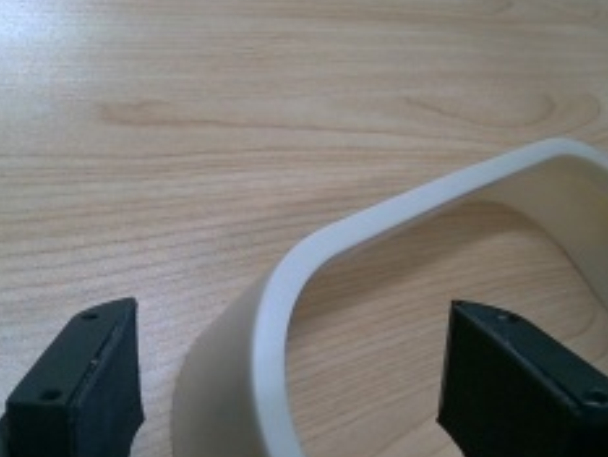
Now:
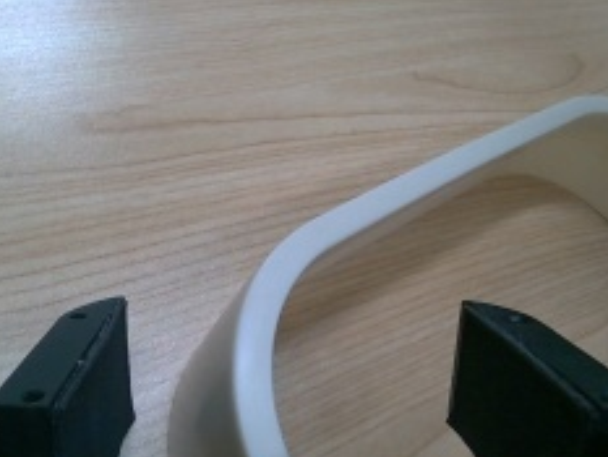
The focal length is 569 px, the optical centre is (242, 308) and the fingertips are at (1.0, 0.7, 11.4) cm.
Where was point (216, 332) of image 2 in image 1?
[226, 322]
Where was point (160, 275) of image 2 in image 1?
[169, 264]
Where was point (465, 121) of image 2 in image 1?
[449, 147]
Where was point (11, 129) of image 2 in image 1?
[37, 111]
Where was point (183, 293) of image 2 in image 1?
[190, 283]
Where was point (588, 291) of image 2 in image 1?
[544, 313]
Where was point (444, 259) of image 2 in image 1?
[423, 273]
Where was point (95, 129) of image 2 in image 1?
[116, 120]
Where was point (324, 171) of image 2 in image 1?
[322, 181]
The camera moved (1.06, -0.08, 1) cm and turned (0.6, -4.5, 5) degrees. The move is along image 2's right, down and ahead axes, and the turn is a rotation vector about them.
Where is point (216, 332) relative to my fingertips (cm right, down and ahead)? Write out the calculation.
Match in image 1: (226, 322)
Lens distortion: small
Without the rotation = (226, 322) rotated by (-0.6, 4.5, -5) degrees = (272, 327)
Shift in x = 272 - 216 = 56 px
Pixels from centre = 272 - 242 = 30 px
Depth = (focal length × move right - pixels from centre × move ahead) / shift = (569 × 1.06 - 30 × 1) / 56 = (603.14 - 30) / 56 = 573.14 / 56 = 10.2 cm
Right of the camera = (x - centre x) × depth / focal length = (216 - 242) × 10.2 / 569 = -0.5 cm
Down from the camera = (y - centre y) × depth / focal length = (332 - 308) × 10.2 / 569 = 0.4 cm
Offset = (right, down, depth) - fingertips = (-0.5, 0.4, 10.2) - (1.0, 0.7, 11.4) = (-1.5, -0.3, -1.2) cm
Is that point where the fingertips would close? yes
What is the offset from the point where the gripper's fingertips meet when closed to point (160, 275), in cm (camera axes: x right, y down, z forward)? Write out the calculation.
Match in image 1: (169, 264)
Lens distortion: small
Without the rotation = (169, 264) rotated by (-0.6, 4.5, -5) degrees = (211, 275)
Shift in x = 211 - 160 = 51 px
Pixels from centre = 211 - 242 = -31 px
Depth = (focal length × move right - pixels from centre × move ahead) / shift = (569 × 1.06 - (-31) × 1) / 51 = (603.14 - (-31)) / 51 = 634.14 / 51 = 12.4 cm
Right of the camera = (x - centre x) × depth / focal length = (160 - 242) × 12.4 / 569 = -1.8 cm
Down from the camera = (y - centre y) × depth / focal length = (275 - 308) × 12.4 / 569 = -0.7 cm
Offset = (right, down, depth) - fingertips = (-1.8, -0.7, 12.4) - (1.0, 0.7, 11.4) = (-2.8, -1.4, 1.0) cm
Is that point where the fingertips would close? maybe
